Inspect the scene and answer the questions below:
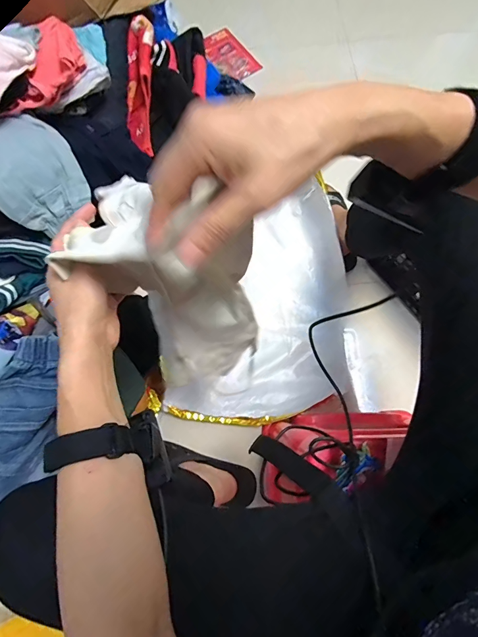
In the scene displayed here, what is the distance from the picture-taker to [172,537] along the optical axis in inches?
14.25

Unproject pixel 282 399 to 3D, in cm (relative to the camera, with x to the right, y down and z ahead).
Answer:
(9.3, 17.4, 79.3)

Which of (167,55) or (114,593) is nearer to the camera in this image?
(114,593)

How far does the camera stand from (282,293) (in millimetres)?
868

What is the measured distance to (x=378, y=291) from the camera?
0.864m

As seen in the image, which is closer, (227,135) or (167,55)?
(227,135)

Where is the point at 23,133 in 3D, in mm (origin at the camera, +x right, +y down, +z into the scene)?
(-344, -295, 586)

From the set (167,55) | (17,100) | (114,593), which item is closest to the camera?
(114,593)

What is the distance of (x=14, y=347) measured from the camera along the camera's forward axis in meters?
0.588

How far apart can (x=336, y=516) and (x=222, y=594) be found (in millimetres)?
131

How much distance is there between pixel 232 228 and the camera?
21.3cm

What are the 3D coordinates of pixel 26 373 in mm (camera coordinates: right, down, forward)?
(-332, 86, 574)

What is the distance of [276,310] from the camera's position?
85.9 cm

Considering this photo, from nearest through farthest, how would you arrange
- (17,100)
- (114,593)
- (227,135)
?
(227,135), (114,593), (17,100)

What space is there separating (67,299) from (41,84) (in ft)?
1.537

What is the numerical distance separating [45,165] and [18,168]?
4.2cm

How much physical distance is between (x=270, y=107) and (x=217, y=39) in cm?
116.1

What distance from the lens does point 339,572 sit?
347 mm

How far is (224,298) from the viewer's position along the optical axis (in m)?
0.515

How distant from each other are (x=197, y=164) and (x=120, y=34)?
29.34 inches

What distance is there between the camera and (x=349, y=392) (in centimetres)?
79.4

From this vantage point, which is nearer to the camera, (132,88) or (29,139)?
(29,139)

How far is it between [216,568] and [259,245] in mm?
704
